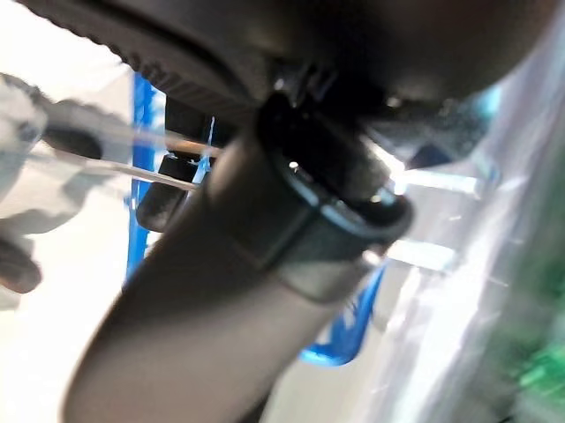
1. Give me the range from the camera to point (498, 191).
0.163 m
